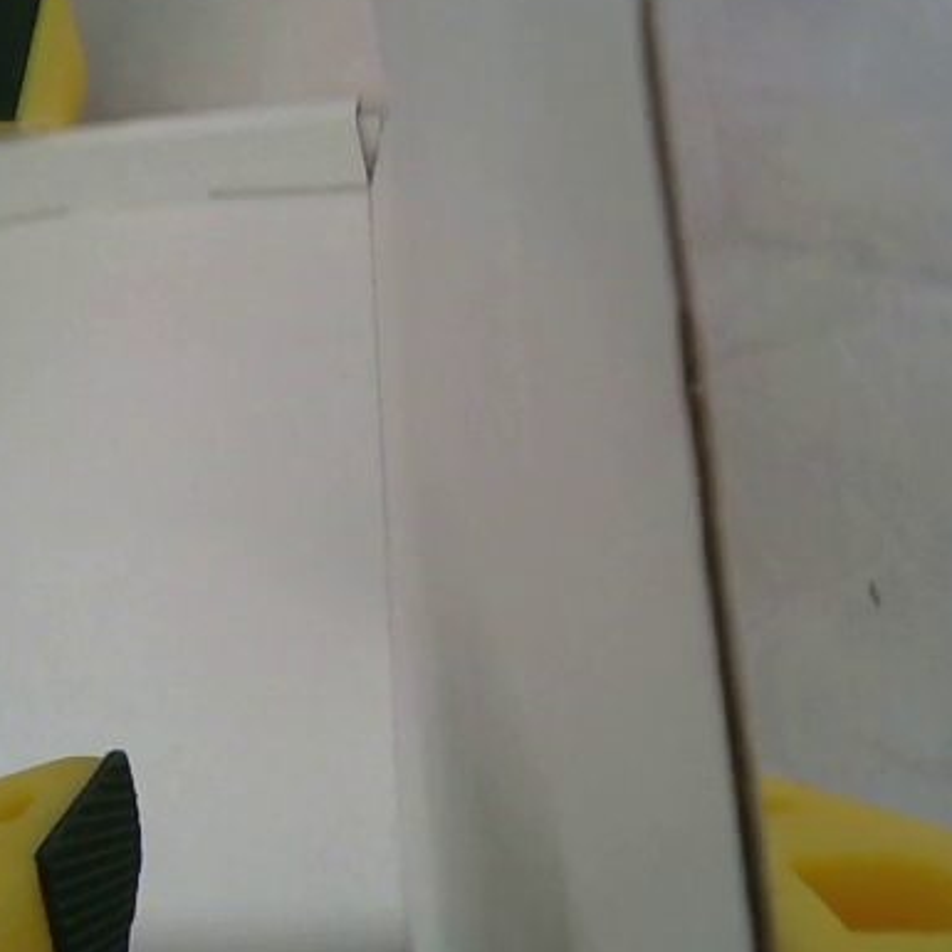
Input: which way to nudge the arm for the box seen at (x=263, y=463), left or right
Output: Left
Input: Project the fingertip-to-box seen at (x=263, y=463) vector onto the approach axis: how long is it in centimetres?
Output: 14.3cm
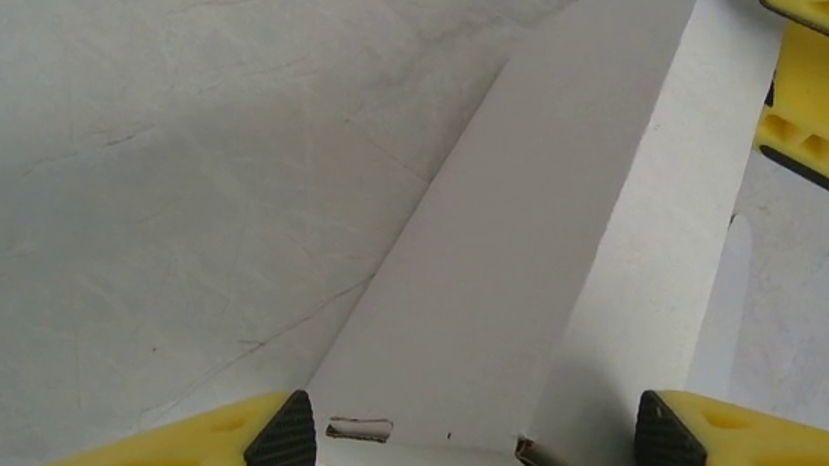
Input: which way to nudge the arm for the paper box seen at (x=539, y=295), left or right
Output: Right
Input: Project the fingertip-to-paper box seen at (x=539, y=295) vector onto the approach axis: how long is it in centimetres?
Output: 2.5cm
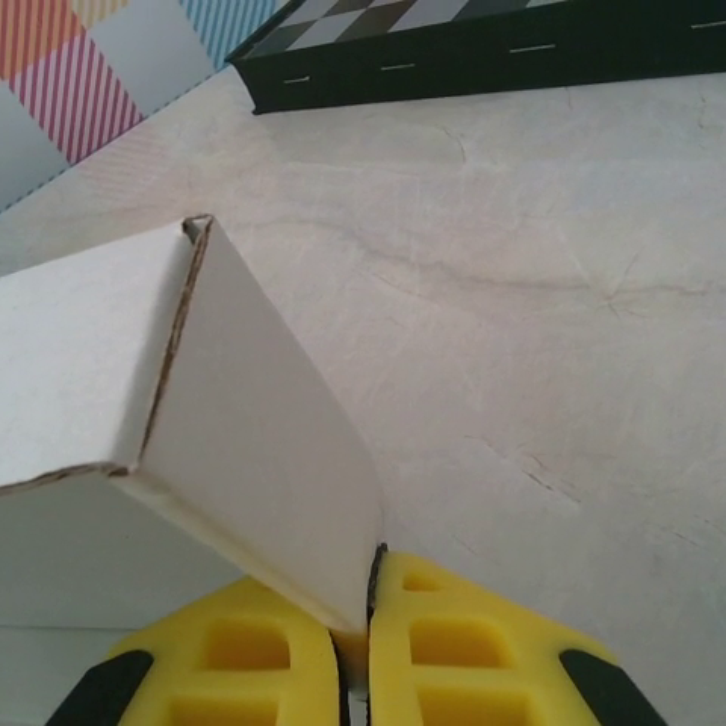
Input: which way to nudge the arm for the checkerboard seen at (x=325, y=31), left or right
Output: Left
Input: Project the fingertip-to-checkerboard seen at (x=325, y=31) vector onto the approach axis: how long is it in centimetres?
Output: 35.2cm
